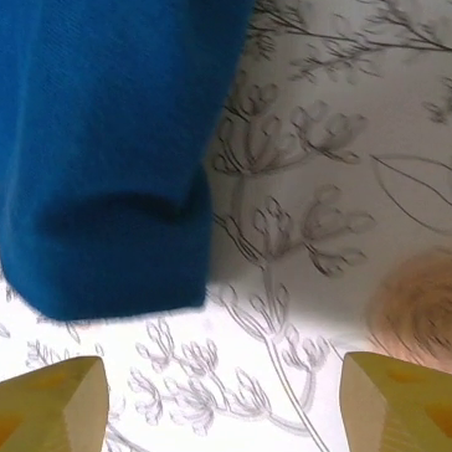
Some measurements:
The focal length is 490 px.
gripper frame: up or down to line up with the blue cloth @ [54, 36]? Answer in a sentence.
Move the gripper up.
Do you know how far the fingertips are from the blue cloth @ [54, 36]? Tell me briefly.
7.0 centimetres.
